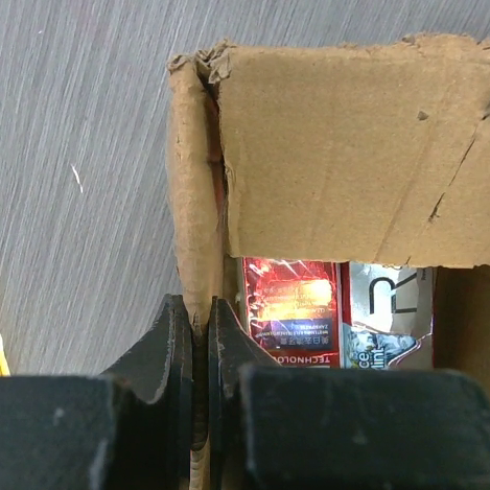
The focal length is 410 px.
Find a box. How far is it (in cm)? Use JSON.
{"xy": [391, 154], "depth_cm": 11.5}
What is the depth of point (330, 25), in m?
0.26
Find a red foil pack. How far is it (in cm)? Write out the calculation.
Location: (292, 298)
Edges: (245, 312), (340, 312)
Size in pixels = 340 - 245 = 95 px
Actual size: about 5.5 cm
Depth = focal length * actual size / size in pixels = 410 * 5.5 / 95 = 23.7 cm
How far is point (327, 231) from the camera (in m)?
0.14
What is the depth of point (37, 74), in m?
0.32
